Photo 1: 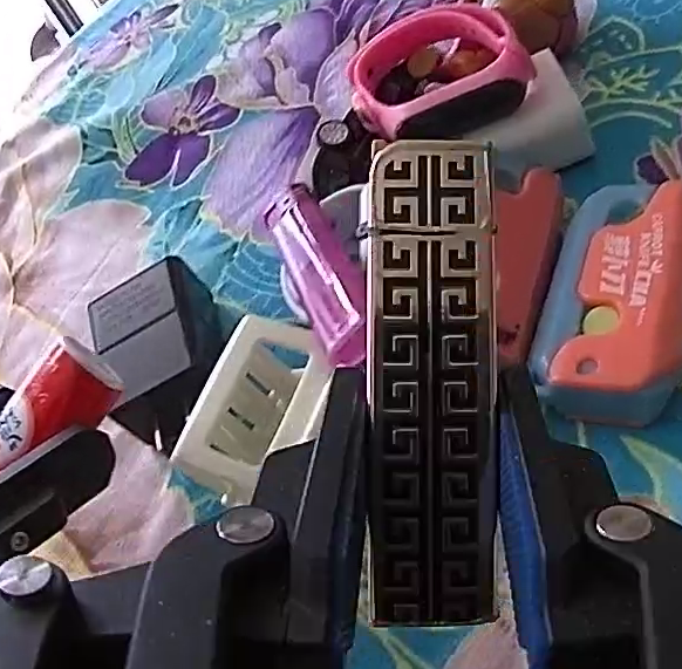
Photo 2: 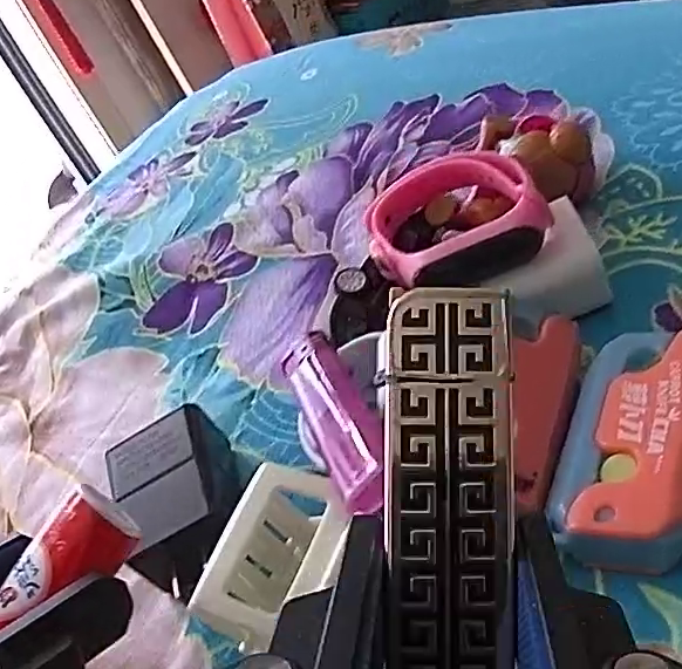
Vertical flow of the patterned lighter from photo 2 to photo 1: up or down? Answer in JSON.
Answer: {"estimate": "up"}
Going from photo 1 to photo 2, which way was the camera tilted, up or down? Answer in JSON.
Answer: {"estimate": "up"}
